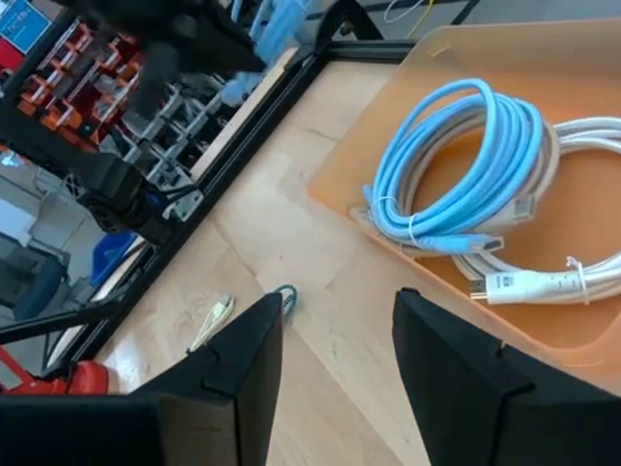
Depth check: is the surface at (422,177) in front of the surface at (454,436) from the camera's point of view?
No.
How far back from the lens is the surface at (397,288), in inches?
About 13.1 inches.
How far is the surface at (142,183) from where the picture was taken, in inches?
About 23.7 inches.
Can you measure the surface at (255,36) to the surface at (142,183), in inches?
About 12.7 inches.
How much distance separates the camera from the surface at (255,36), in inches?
About 14.4 inches.
